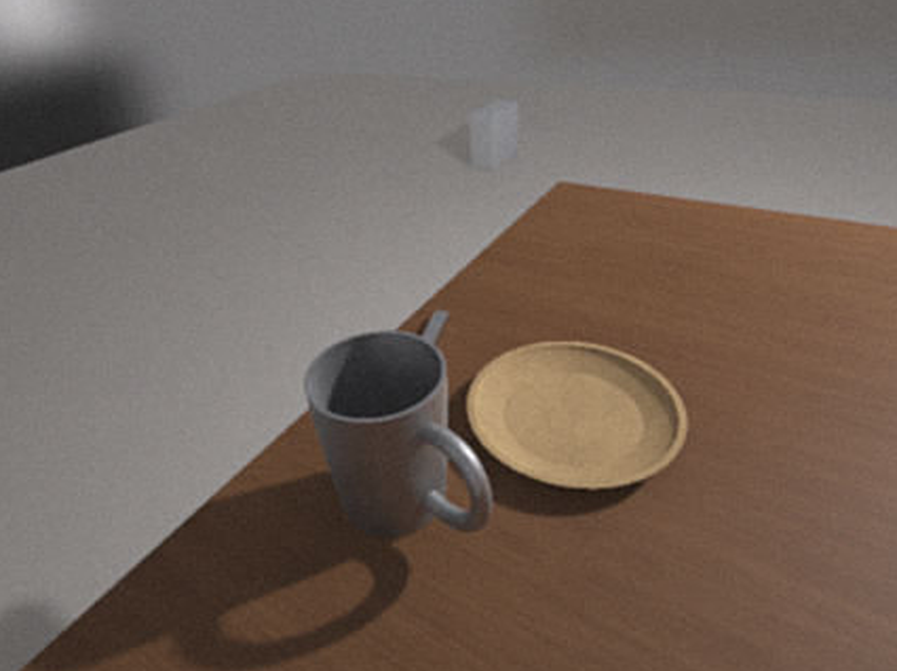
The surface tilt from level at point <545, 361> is 24 deg.
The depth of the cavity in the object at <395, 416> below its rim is 87 millimeters.
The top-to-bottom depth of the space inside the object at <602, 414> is 10 millimeters.
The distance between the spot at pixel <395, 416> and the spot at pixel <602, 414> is 170 millimeters.
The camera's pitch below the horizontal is 36 deg.
